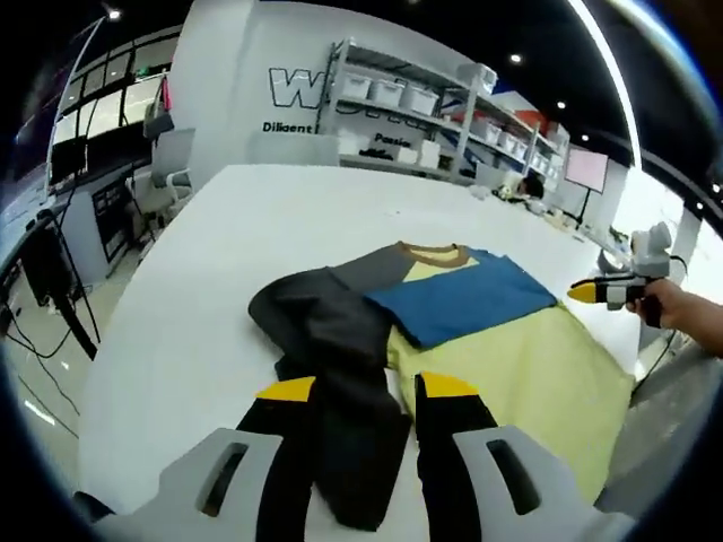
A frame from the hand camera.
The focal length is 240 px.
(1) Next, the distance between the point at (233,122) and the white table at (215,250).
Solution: roughly 234.8 cm
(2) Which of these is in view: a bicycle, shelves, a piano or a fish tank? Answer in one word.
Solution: Shelves
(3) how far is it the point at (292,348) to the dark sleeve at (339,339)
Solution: roughly 3.9 cm
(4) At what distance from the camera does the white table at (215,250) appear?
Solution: roughly 27.4 cm
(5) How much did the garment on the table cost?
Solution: The photo can't show what the garment cost.
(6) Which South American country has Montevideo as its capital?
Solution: Uruguay
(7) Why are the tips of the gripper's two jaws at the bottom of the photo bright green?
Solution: They aren't green; the tips of those jaws are yellow.
